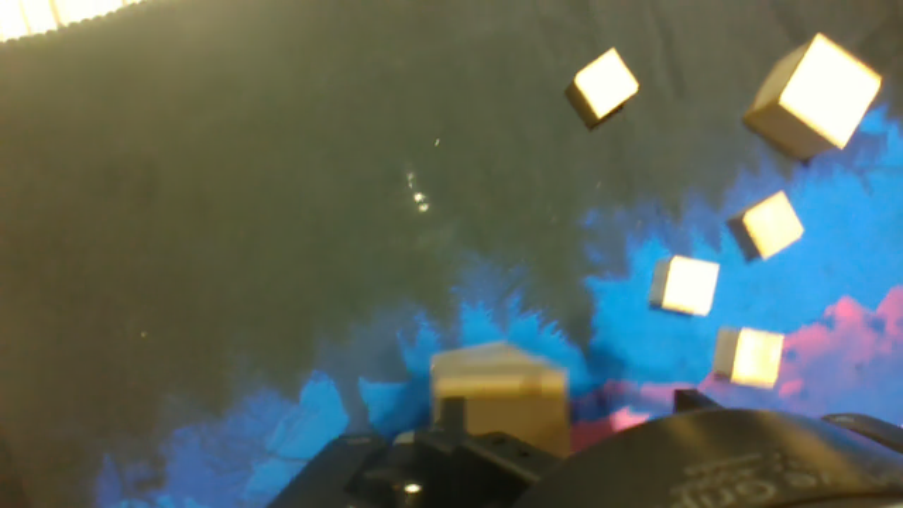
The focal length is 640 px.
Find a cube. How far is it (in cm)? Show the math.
Position in the image: (685, 280)
Edges: (678, 311), (689, 258)
Apparent size = sqrt((689 - 678)^2 + (311 - 258)^2) = 54 px
Physical size ≈ 3.4 cm
Distance from the camera = focal length * physical size / apparent size = 640 * 3.4 / 54 = 40.3 cm
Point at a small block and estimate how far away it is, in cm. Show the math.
Position in the image: (769, 220)
Edges: (755, 204), (780, 250)
Apparent size = sqrt((780 - 755)^2 + (250 - 204)^2) = 52 px
Physical size ≈ 3.3 cm
Distance from the camera = focal length * physical size / apparent size = 640 * 3.3 / 52 = 40.6 cm
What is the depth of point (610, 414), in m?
0.432
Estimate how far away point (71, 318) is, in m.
0.414
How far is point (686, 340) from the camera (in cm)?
43.6
